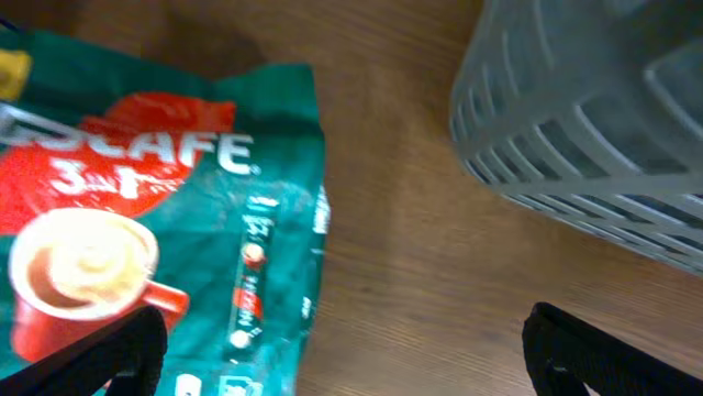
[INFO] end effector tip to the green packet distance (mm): 120
